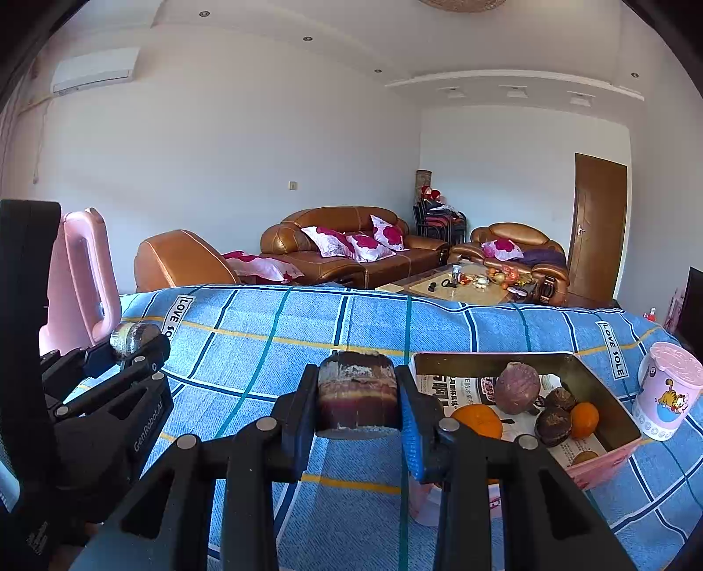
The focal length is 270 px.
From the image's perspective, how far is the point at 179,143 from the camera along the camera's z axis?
5.160 ft

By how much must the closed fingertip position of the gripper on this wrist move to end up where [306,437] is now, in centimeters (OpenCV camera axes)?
(-1.6, 0.7, -5.1)

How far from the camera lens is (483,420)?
6.79 inches

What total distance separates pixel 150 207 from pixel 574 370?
7.995ft

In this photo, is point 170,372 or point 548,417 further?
point 170,372

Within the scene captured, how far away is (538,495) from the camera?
4.1cm

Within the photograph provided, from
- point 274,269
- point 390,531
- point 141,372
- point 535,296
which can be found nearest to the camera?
point 141,372

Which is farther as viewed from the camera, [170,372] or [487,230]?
[487,230]

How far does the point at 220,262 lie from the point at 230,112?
180.6 cm

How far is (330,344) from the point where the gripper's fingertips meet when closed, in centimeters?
17.6

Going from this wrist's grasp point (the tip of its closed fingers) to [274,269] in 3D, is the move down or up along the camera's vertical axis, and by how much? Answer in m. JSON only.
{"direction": "up", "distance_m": 0.210}

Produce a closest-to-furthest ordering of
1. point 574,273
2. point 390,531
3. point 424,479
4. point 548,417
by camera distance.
1. point 424,479
2. point 390,531
3. point 548,417
4. point 574,273

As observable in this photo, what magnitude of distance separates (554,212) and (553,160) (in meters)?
0.813

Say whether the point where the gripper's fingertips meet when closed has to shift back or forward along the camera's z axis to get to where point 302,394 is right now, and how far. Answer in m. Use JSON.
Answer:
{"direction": "back", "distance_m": 0.040}

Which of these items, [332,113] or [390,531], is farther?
[332,113]

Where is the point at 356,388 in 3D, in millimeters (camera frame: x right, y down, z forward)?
(1, 30, 92)

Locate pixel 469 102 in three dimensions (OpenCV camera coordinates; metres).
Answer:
(1.837, -3.207, 3.159)

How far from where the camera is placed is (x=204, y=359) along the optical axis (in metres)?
0.280

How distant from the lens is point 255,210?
7.640 ft

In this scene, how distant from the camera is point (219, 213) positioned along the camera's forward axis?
2062 millimetres

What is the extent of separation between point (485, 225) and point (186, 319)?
166.99 inches

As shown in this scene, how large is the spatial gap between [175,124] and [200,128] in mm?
245

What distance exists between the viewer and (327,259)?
208.9 cm

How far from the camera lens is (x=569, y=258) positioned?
3000 millimetres

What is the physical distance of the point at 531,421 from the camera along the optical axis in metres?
0.203

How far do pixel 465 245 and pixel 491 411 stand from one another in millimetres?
3412

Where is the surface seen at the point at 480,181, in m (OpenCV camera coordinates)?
(1.958, -1.886, 3.571)
